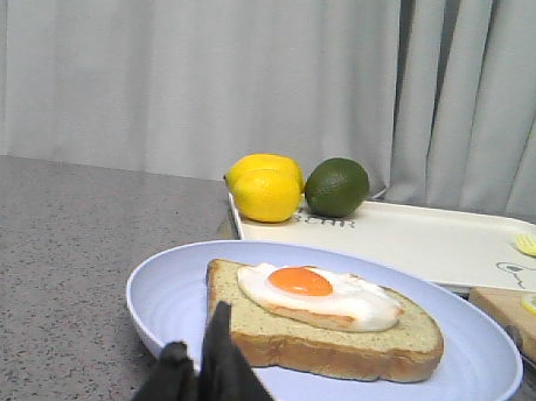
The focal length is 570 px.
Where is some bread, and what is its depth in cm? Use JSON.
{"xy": [402, 354], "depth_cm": 31.3}
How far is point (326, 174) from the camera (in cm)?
63.8
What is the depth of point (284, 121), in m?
0.773
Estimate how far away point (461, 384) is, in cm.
32.0
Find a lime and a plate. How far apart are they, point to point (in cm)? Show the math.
Lime: pixel (338, 185), depth: about 63.0 cm
Plate: pixel (478, 375), depth: about 32.2 cm
Offset in the image plane: about 14.3 cm
Depth offset = 63.0 - 32.2 = 30.8 cm
Total distance = sqrt(offset in the image plane^2 + depth offset^2) = sqrt(14.3^2 + 30.8^2) = 34.0 cm
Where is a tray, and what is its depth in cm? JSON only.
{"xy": [461, 251], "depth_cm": 59.6}
